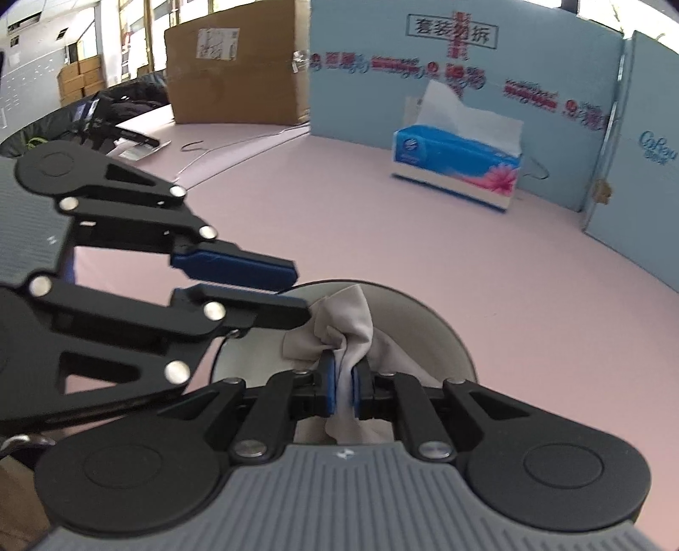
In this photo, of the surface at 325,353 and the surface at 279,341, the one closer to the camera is the surface at 325,353.
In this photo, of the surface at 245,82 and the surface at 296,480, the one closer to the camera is the surface at 296,480.
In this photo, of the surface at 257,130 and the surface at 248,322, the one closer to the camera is the surface at 248,322.
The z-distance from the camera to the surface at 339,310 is 14.1 cm.
